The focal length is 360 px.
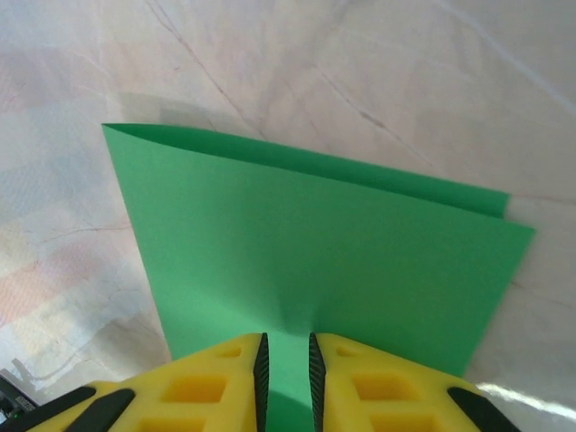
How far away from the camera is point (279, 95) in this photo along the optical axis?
72mm

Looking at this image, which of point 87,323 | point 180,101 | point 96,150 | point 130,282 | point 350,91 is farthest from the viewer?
point 87,323

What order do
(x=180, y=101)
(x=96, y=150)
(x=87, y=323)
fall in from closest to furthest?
(x=180, y=101) < (x=96, y=150) < (x=87, y=323)

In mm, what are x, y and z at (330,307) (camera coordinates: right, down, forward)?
(10, 22, 87)

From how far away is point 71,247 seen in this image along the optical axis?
6.15 inches

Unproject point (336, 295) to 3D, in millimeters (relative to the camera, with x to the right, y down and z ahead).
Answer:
(11, 19, 84)

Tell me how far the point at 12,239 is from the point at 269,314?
0.174m

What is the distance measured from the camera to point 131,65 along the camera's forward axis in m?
0.089

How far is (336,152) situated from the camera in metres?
0.071

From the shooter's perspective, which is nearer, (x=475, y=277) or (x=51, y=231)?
(x=475, y=277)

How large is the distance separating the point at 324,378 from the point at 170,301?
7.5 centimetres

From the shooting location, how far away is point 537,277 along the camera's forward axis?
0.061m

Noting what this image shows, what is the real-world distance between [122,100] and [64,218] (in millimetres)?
77

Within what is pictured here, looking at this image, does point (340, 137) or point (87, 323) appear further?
point (87, 323)

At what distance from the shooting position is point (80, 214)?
0.452ft

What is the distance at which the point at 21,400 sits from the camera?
0.395 m

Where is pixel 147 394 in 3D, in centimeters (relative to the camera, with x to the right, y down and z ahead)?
(-2.4, 3.1, 6.1)

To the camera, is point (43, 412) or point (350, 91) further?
point (43, 412)

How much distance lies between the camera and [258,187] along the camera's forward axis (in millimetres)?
81

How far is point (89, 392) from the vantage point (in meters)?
0.136

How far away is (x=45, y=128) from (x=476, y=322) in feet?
0.471

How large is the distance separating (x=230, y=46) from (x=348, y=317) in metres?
0.066

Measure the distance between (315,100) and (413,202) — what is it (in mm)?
26
